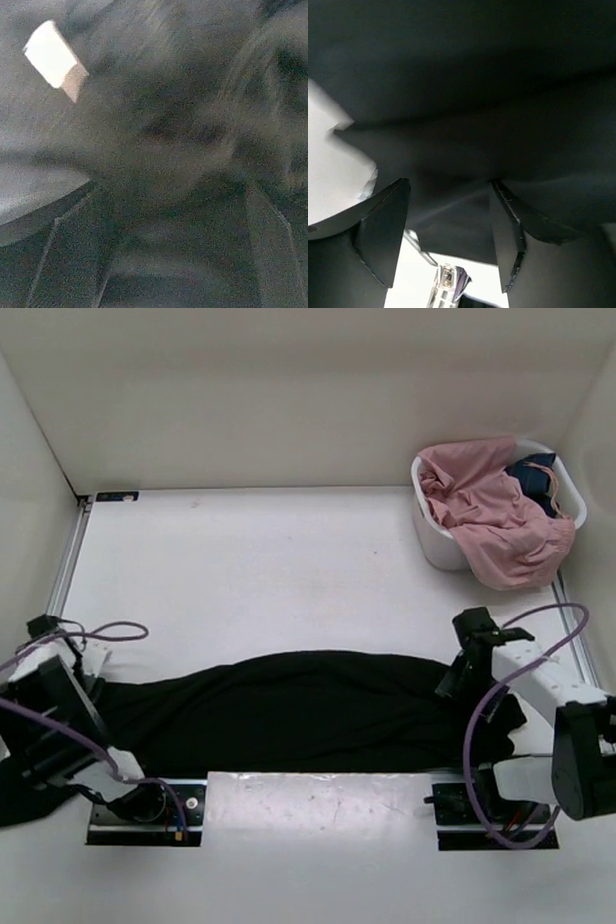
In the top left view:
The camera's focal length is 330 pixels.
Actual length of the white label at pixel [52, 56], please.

0.024m

